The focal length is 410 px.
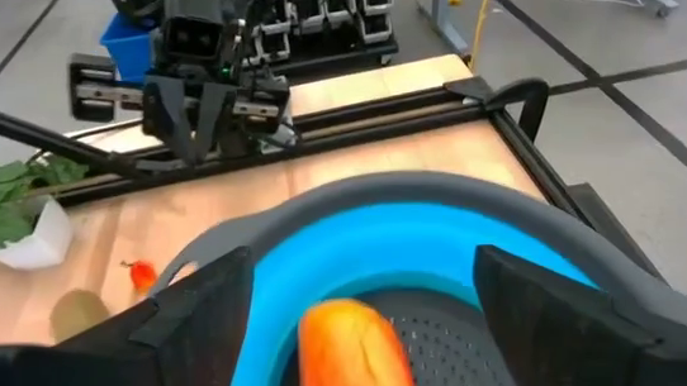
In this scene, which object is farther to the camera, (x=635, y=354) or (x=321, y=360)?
(x=321, y=360)

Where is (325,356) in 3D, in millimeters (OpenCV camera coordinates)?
(-9, 76, 190)

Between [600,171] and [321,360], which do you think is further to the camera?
[600,171]

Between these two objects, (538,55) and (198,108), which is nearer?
(198,108)

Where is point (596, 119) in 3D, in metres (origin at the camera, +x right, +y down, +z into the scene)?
(1.120, -0.326, 1.862)

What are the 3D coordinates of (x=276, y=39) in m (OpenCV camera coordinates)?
(-0.353, -0.809, 2.139)

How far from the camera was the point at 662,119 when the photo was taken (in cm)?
181.9

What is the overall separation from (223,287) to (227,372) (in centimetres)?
2.0

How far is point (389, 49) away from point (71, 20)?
2.736m

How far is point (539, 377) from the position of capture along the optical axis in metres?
0.081

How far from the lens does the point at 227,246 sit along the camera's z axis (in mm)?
200

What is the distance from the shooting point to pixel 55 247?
0.482m

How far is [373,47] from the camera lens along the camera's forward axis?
2.192 m

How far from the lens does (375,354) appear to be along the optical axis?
0.186 m

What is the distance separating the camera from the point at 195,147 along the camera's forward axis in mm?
319

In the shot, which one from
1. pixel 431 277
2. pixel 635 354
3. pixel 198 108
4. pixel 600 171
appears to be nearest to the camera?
pixel 635 354

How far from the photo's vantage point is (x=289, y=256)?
0.217 m

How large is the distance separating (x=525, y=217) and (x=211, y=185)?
0.457 m

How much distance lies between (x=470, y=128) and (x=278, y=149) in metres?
0.280

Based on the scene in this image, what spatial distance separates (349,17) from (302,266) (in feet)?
7.054

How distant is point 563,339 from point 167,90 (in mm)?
328

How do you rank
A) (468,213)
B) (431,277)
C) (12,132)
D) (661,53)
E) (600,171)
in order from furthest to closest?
(661,53), (600,171), (12,132), (431,277), (468,213)

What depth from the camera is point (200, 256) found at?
19.7 centimetres
